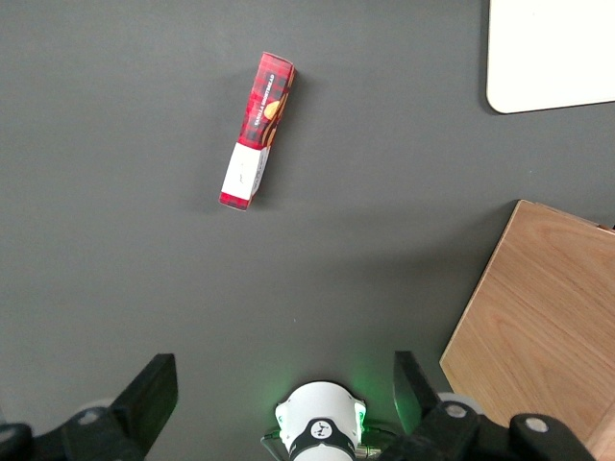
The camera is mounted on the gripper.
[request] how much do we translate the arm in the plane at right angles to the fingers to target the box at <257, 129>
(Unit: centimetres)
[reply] 6 left, 14 up
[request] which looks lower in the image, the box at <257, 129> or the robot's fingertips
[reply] the robot's fingertips
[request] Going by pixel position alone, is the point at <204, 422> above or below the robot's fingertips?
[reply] below
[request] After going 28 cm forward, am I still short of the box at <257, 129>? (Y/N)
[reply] Y
